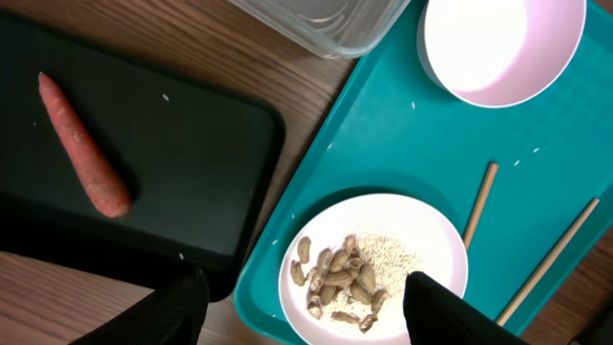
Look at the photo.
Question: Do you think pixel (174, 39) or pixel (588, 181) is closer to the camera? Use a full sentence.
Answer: Between pixel (174, 39) and pixel (588, 181), the one closer to the camera is pixel (174, 39).

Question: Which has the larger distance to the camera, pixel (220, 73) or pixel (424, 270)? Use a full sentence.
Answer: Between pixel (220, 73) and pixel (424, 270), the greater distance from the camera belongs to pixel (424, 270).

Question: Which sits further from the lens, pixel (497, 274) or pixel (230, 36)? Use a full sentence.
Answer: Of pixel (230, 36) and pixel (497, 274), the camera is farther from pixel (497, 274).

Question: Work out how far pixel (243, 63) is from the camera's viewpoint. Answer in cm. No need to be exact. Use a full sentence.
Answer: Measured from the camera, pixel (243, 63) is 27 cm away.

